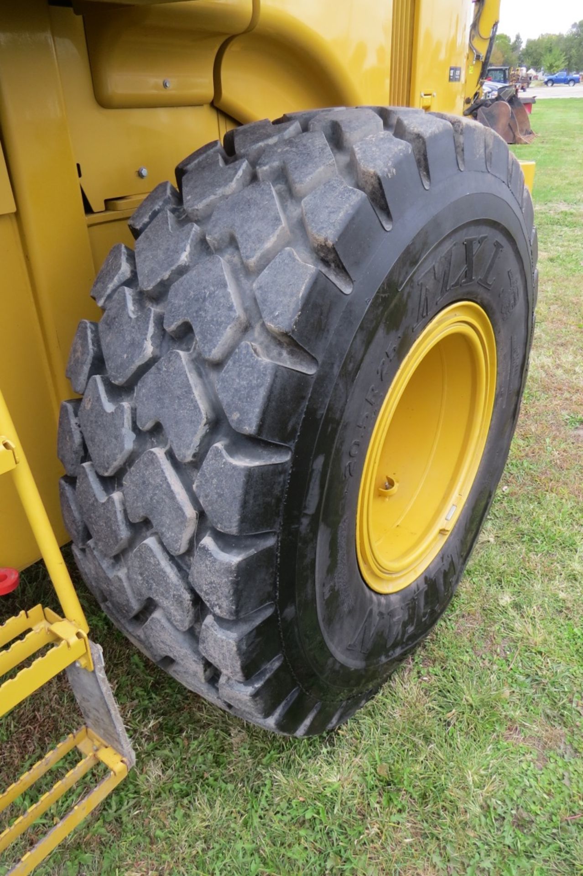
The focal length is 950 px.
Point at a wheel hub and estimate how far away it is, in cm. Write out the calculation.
Position in the image: (424, 446)
Edge pixels: (380, 591), (472, 301)
Span in pixels = √((472 − 380)² + (591 − 301)²) = 304 px
Real span ≈ 68.8 cm
Depth = focal length × real span / span in pixels = 950 × 68.8 / 304 = 215.0 cm
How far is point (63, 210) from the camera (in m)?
1.639
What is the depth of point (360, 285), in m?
1.512
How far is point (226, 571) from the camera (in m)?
1.480
